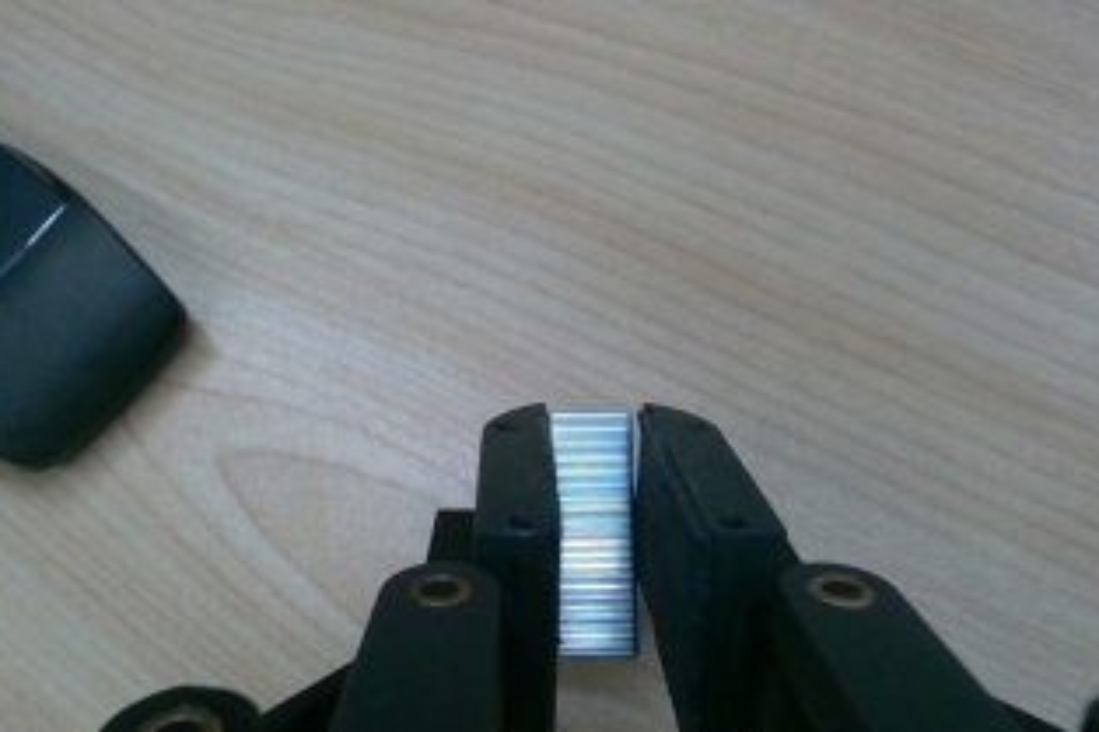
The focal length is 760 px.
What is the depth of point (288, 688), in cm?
11.8
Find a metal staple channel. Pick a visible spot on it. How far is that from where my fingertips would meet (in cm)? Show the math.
Where the fingertips would meet: pixel (587, 464), depth: about 11.2 cm
Metal staple channel: pixel (593, 436), depth: about 10.8 cm
Forward = object depth - fingertip depth = 10.8 - 11.2 = -0.4 cm
Right of the fingertips: about 0.0 cm
Down from the fingertips: about -0.4 cm
Straight-line distance = sqrt(forward^2 + right^2 + down^2) = sqrt((-0.4)^2 + 0.0^2 + (-0.4)^2) = 0.6 cm
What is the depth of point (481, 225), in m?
0.150
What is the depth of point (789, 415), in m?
0.132
